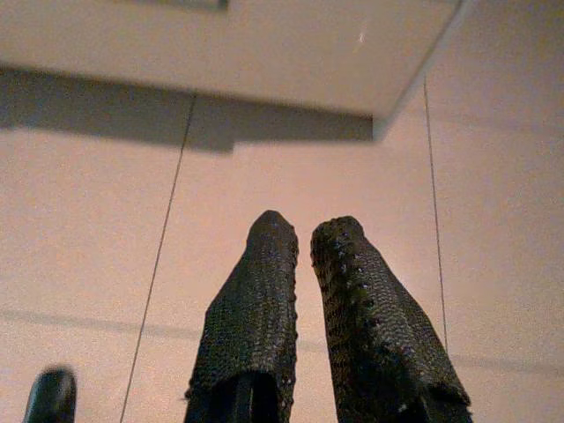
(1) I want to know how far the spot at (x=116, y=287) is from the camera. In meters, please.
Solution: 0.647
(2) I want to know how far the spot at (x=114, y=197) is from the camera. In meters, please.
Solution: 0.712
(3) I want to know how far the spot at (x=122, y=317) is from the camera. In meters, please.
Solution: 0.631
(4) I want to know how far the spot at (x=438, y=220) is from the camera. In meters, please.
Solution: 0.771
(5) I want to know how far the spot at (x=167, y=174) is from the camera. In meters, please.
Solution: 0.741
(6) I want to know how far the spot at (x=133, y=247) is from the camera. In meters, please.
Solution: 0.677
